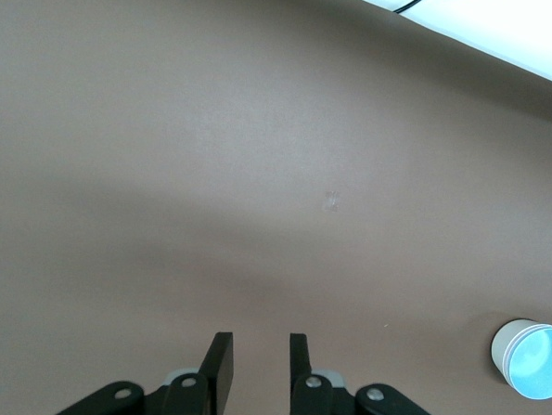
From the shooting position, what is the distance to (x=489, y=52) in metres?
0.523

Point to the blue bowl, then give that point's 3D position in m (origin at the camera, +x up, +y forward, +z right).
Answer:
(540,362), at (-0.245, 0.549, 0.418)

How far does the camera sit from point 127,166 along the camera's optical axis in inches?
19.55

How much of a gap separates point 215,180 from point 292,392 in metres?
0.412

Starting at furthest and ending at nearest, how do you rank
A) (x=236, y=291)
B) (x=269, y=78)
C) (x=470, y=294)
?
(x=470, y=294) → (x=236, y=291) → (x=269, y=78)

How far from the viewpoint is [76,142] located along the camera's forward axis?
487mm

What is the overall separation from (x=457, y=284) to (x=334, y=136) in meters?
0.311

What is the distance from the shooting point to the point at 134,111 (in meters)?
0.488

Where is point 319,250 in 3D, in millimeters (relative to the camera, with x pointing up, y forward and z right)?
(-64, 537, 65)

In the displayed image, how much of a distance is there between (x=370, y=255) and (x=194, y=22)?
411 mm

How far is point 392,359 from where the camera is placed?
0.571m

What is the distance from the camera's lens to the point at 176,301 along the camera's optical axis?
52.6cm

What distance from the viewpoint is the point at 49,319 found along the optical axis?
513 mm

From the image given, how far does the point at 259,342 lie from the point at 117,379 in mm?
218

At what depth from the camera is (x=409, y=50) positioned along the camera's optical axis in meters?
0.511

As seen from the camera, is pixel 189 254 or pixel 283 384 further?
pixel 283 384

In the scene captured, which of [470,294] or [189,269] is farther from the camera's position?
[470,294]

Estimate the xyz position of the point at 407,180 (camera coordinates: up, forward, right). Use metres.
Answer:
(0.040, 0.535, 0.197)
